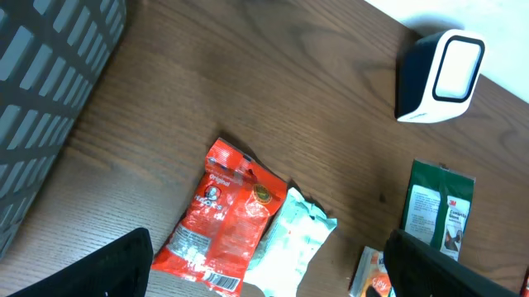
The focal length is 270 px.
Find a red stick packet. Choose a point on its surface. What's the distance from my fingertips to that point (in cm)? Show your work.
Where the fingertips would meet: at (263, 243), depth: about 9.5 cm
Red stick packet: at (207, 254), depth: about 29.7 cm
Ahead = object depth - fingertip depth = 29.7 - 9.5 = 20.2 cm
Right of the fingertips: about -6.5 cm
Down from the fingertips: about 8.3 cm
Distance = sqrt(ahead^2 + right^2 + down^2) = sqrt(20.2^2 + (-6.5)^2 + 8.3^2) = 22.8 cm
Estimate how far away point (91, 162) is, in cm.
29.3
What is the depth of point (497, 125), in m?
0.49
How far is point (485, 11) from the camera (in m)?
0.36
